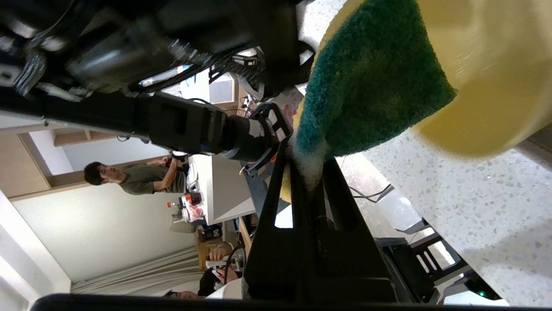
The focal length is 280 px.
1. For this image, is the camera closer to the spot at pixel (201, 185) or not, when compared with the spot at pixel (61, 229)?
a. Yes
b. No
a
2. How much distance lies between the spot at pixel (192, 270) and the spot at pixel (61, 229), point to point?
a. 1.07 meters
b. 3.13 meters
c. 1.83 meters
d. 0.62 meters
c
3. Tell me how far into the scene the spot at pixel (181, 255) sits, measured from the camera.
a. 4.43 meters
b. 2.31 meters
a
